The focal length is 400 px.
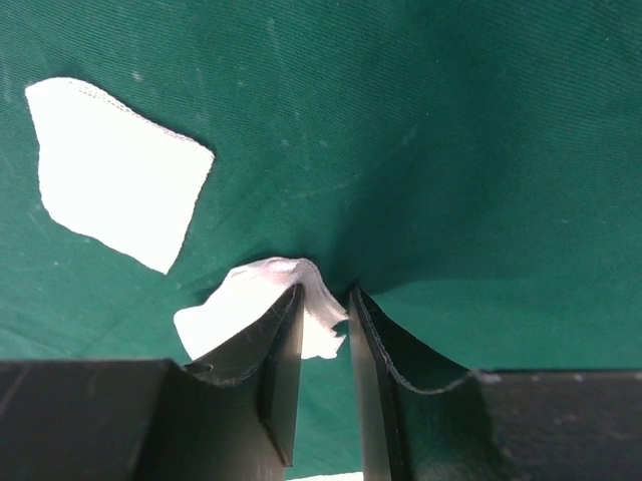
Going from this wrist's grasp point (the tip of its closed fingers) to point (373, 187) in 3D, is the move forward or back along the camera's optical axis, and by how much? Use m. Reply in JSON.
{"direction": "back", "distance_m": 0.037}

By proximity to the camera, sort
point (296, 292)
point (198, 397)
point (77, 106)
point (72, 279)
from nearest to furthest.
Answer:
point (198, 397) < point (77, 106) < point (296, 292) < point (72, 279)

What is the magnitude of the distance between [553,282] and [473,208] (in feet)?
0.137

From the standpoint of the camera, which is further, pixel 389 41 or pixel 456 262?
pixel 456 262

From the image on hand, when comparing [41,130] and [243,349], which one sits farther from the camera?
[41,130]

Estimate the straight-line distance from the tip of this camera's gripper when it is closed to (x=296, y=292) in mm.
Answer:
16

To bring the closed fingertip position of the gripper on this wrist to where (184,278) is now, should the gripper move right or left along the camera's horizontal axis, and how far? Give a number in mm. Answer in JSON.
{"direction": "left", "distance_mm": 58}

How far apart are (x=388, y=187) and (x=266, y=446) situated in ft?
0.236

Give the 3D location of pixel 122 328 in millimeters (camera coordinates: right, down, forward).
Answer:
(-106, 42, 201)

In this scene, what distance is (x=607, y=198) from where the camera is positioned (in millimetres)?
102

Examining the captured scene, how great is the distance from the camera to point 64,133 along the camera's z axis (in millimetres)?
116

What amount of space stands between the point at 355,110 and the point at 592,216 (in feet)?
0.233

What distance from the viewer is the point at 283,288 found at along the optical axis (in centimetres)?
14.8

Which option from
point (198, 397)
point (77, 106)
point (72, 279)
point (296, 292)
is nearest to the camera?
point (198, 397)

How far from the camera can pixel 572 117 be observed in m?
0.089

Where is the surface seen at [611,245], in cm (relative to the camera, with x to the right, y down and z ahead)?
(8.2, -0.1, 11.3)

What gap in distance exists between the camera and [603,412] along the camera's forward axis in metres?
0.031

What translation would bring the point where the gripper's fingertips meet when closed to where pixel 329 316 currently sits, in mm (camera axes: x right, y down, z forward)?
(2, 9, 6)

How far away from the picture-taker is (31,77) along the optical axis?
10.6 cm

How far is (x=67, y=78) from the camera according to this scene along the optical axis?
0.104 meters

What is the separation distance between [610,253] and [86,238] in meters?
0.182

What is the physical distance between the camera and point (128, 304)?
182mm

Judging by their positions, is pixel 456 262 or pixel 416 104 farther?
pixel 456 262

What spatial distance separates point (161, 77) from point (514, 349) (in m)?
0.156

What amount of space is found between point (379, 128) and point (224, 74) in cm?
4.0

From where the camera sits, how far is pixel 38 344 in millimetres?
233

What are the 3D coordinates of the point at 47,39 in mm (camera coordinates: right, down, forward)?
(-70, -52, 97)
